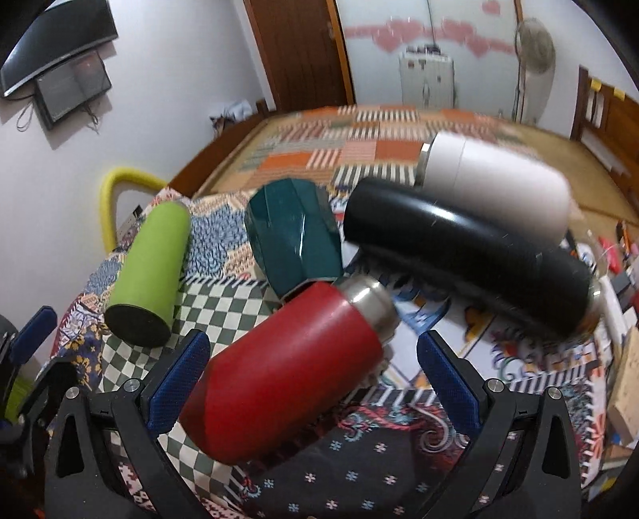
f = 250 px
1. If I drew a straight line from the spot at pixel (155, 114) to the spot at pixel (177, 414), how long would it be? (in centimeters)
Around 164.7 centimeters, point to point.
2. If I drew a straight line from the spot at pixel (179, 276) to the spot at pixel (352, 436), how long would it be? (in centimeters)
Around 23.1 centimeters, point to point.
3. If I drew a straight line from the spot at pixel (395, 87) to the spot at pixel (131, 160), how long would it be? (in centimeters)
Around 191.5 centimeters, point to point.
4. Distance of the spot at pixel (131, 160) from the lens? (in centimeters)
About 98.5 centimeters from the camera.
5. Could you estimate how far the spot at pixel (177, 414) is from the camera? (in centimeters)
Approximately 7.2 centimeters.
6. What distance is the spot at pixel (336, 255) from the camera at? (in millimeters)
Somewhere near 158 millimeters.
